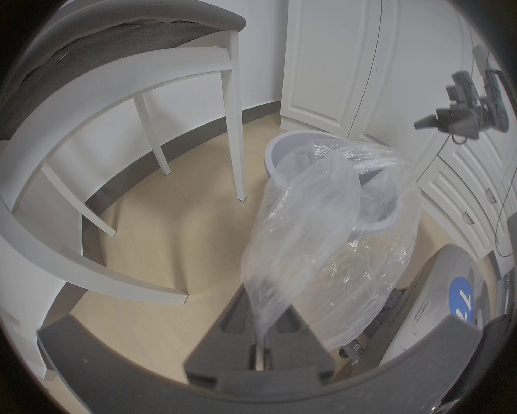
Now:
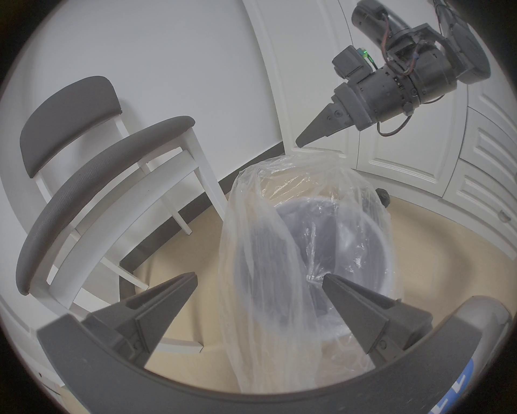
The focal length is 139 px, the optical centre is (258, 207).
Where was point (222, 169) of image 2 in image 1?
[213, 112]
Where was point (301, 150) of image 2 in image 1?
[298, 110]
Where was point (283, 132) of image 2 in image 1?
[284, 89]
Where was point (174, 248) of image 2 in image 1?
[148, 188]
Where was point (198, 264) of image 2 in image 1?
[180, 204]
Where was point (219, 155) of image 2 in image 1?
[213, 96]
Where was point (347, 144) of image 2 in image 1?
[344, 115]
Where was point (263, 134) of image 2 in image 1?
[260, 88]
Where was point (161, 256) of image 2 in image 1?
[132, 198]
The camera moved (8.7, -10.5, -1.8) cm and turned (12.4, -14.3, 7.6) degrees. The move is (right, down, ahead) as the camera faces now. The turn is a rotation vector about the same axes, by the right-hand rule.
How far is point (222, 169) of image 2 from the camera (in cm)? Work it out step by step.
In image 1: (213, 112)
Lens distortion: too large to triangulate
Depth: about 76.7 cm
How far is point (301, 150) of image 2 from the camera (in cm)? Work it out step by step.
In image 1: (298, 110)
Lens distortion: too large to triangulate
Depth: about 68.4 cm
